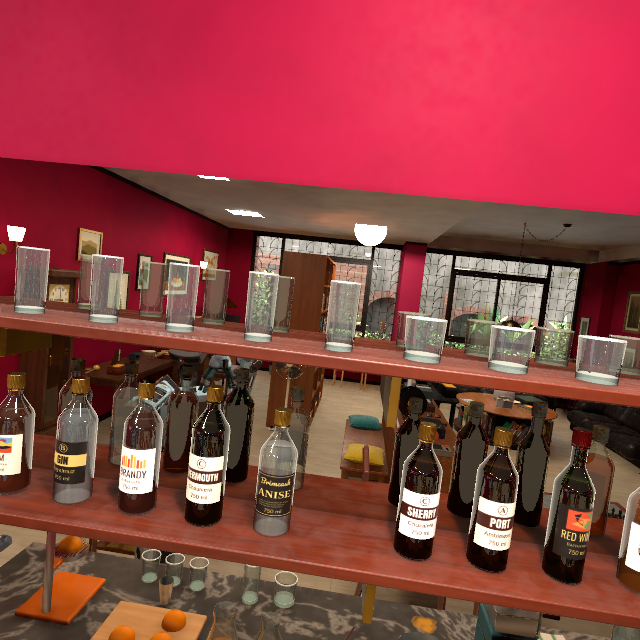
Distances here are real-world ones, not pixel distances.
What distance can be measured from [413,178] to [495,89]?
0.255m

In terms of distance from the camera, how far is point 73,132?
1.110 meters

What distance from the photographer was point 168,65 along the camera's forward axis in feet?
3.539

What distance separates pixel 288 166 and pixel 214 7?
39.7 centimetres

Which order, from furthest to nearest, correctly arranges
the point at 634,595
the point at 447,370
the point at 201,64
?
the point at 201,64 → the point at 634,595 → the point at 447,370

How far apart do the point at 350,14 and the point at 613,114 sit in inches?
23.98

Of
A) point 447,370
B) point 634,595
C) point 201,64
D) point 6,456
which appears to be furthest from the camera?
point 201,64

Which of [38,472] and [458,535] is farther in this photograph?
[38,472]

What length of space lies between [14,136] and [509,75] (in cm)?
115.6

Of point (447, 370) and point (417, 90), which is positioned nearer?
point (447, 370)

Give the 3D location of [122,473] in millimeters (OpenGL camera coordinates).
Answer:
(-418, -325, -986)

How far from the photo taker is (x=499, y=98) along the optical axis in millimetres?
1015

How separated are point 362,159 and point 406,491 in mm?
720

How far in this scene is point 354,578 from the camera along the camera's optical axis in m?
0.883

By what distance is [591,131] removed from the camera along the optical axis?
1001 millimetres

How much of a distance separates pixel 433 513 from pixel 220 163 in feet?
2.923

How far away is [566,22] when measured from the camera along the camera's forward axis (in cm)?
99.3

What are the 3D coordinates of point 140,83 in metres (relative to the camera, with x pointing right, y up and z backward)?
(-0.419, 0.552, -1.087)

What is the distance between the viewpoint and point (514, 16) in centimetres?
100.2

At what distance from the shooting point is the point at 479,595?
863mm

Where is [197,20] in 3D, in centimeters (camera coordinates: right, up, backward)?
(-28.0, 68.5, -106.6)

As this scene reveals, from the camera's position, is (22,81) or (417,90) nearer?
(417,90)

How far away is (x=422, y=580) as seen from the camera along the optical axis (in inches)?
34.42
